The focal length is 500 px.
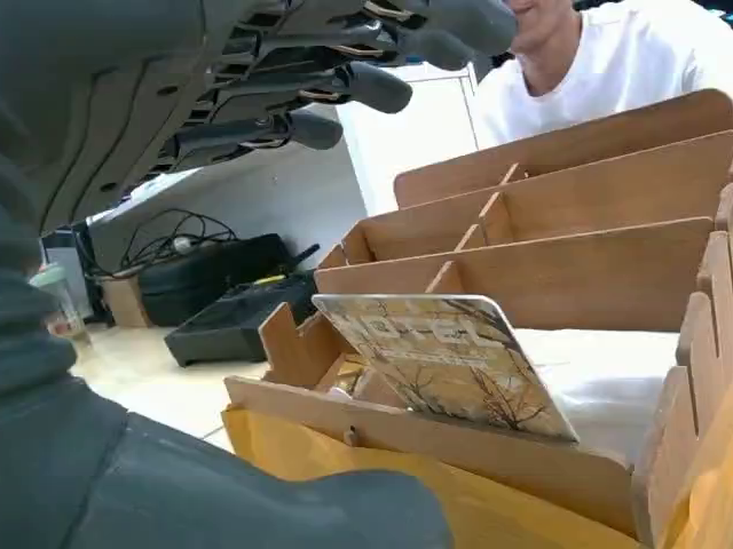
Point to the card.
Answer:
(444, 360)

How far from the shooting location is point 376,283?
0.270 metres

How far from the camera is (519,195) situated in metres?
0.255

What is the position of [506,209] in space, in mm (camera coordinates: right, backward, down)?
(75, -262, -35)

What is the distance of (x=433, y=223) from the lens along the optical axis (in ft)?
0.965

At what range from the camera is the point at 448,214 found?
28.4 cm

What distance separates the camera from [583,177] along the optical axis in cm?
23.1

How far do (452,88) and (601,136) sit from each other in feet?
1.265

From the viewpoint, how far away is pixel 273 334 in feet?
0.940

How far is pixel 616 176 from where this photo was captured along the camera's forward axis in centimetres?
22.1

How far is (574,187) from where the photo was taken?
23.5 centimetres

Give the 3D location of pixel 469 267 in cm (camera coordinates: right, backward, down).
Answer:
(4.8, -22.9, -0.3)
